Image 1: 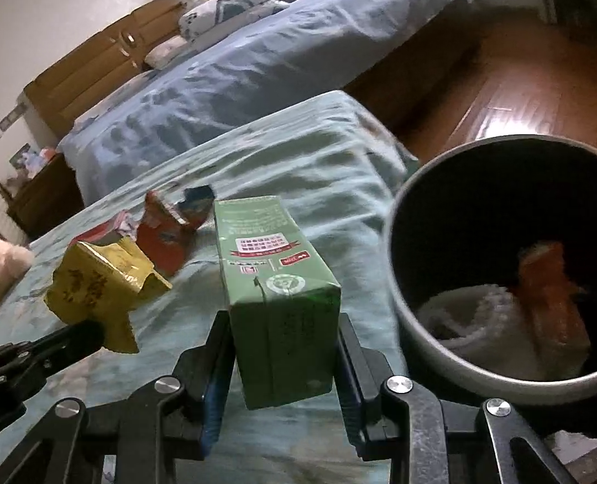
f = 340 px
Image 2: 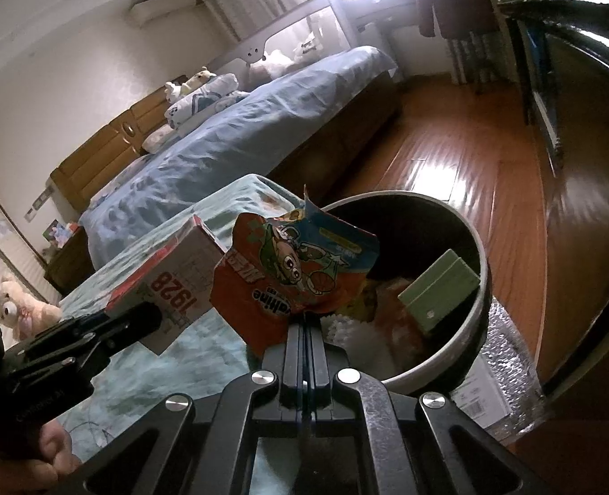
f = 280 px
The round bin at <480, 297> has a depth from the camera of 144 mm.
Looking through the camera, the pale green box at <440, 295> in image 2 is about 156 mm away.
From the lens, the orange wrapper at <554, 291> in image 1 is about 186 mm away.
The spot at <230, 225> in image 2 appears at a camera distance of 323 mm.
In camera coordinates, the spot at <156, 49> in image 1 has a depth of 2062 mm.
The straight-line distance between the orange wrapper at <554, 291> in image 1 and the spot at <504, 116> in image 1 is 1064 mm.
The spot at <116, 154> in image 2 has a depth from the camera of 1999 mm.
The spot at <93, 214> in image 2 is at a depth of 1307 mm.
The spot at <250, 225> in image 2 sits 115 mm from the camera.
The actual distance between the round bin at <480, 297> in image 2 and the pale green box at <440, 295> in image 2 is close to 27 mm.
